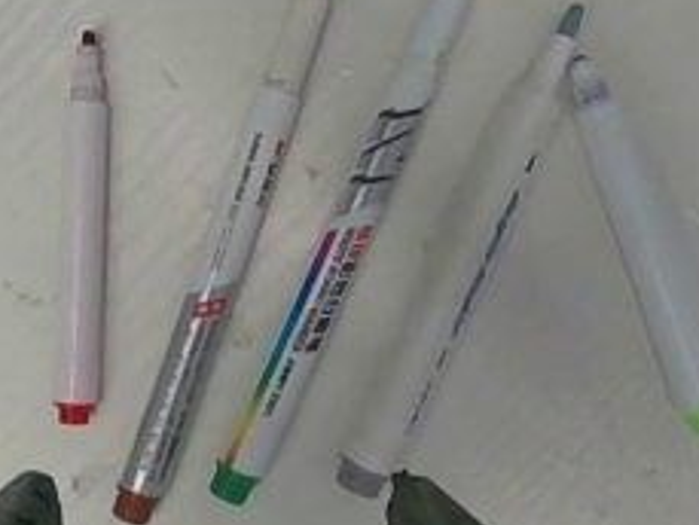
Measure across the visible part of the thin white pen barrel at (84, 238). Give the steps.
Actual size ~ 7.9 cm
Edges: (78, 407), (91, 47)
Size in pixels = sqrt((91 - 78)**2 + (407 - 47)**2) = 360 px
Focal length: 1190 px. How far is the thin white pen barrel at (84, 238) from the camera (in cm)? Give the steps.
Depth = focal length * actual size / size in pixels = 1190 * 7.9 / 360 = 26.1 cm
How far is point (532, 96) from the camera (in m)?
0.244
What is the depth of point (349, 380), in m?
0.262
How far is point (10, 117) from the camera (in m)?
0.268
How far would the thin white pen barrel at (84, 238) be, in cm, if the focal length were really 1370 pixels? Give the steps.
Depth = focal length * actual size / size in pixels = 1370 * 7.9 / 360 = 30.1 cm
